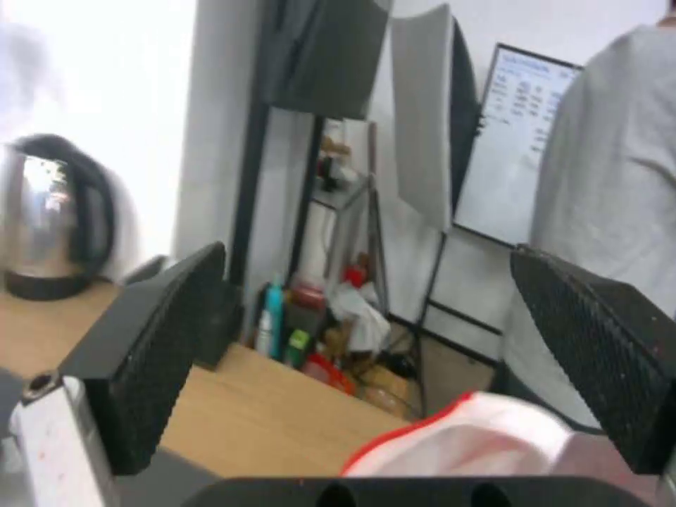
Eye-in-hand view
1. what depth is the spot at pixel (198, 200) at
I'd estimate 31.3 inches.
2. what depth is the spot at pixel (220, 391) at
I'd estimate 25.1 inches.
3. what depth is the spot at pixel (163, 235) at
I'd estimate 29.4 inches.
4. what depth is the spot at pixel (382, 329) at
I'd estimate 78.0 inches.
5. what depth is the spot at pixel (547, 377) at
I'd estimate 31.7 inches.
6. what depth is the spot at pixel (305, 162) at
I'd estimate 53.3 inches.
